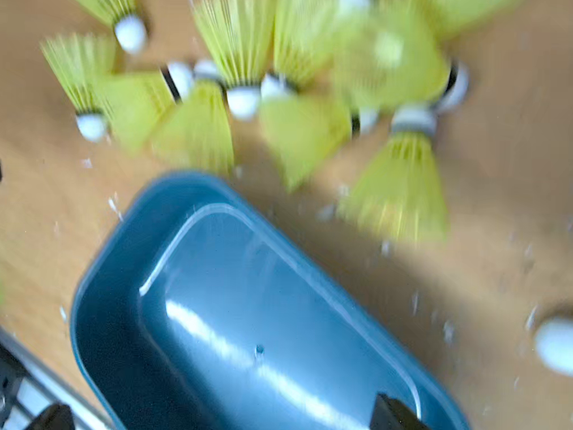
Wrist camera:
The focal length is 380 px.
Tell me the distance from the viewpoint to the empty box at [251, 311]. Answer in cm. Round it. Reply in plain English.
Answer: About 29 cm from the camera.
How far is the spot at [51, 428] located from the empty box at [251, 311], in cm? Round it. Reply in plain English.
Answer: About 21 cm, straight-line.
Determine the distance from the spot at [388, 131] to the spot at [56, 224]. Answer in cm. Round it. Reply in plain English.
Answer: Best guess: 30 cm.
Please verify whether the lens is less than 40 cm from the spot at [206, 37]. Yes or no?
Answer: yes
